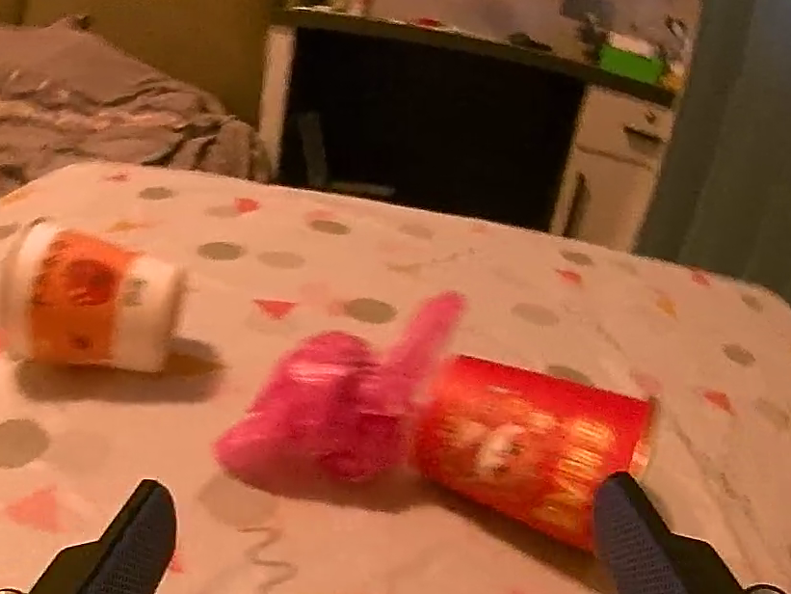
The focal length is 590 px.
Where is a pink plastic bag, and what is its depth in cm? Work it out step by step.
Pixel: (335, 406)
Endpoints: (325, 333), (372, 478)
Size in pixels = √((372 - 325)² + (478 - 333)²) = 152 px
Physical size ≈ 5.8 cm
Depth = focal length · physical size / size in pixels = 590 · 5.8 / 152 = 22.5 cm
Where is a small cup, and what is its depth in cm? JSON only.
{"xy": [79, 297], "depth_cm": 23.2}
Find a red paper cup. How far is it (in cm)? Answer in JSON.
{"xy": [528, 445], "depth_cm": 19.6}
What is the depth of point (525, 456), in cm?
19.5
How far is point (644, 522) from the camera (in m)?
0.09
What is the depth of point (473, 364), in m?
0.23
